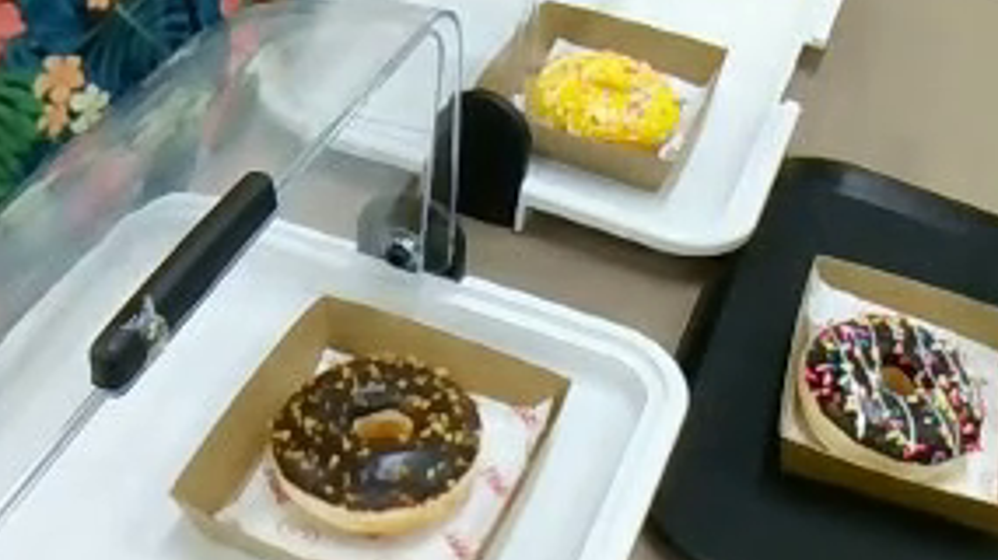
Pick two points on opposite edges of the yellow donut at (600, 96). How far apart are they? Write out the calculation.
Physical span ≈ 8.7 cm
Edge pixels: (535, 83), (676, 109)
Span in pixels = √((676 - 535)² + (109 - 83)²) = 143 px
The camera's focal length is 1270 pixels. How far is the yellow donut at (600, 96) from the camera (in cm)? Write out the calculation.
Depth = focal length × physical span / span in pixels = 1270 × 8.7 / 143 = 77.3 cm
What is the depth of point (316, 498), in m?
0.531
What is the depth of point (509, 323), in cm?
62.2
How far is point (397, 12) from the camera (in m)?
0.516
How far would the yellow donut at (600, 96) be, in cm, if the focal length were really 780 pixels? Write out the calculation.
Depth = focal length × physical span / span in pixels = 780 × 8.7 / 143 = 47.5 cm
